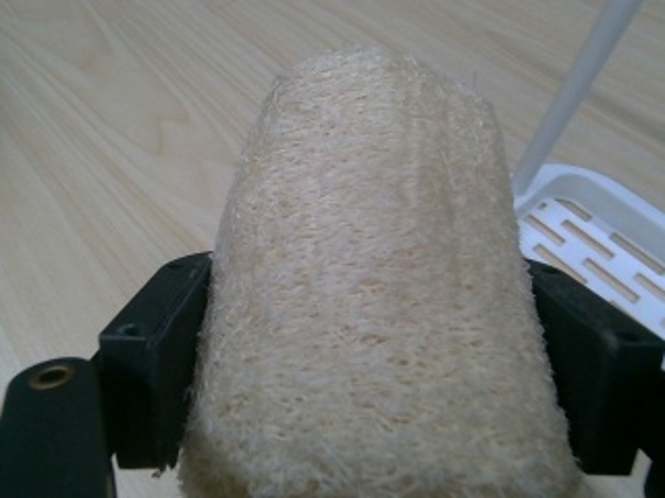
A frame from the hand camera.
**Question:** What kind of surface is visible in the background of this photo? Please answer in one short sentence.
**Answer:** The background shows a light surface with a wood-grain pattern.

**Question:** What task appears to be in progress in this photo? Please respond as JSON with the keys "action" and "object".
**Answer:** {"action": "gripping", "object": "beige loofah sponge"}

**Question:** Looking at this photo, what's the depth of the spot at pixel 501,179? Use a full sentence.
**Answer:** Along the camera's viewing axis, the spot at pixel 501,179 is 2.9 inches out.

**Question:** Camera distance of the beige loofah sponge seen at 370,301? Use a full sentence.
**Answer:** Looking through the camera, the beige loofah sponge seen at 370,301 is about 2.2 inches away.

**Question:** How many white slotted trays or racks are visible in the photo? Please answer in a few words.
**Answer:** One white slotted tray

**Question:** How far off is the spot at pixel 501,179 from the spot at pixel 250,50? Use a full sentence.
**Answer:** The 3D distance between the spot at pixel 250,50 and the spot at pixel 501,179 comes to 8.3 inches.

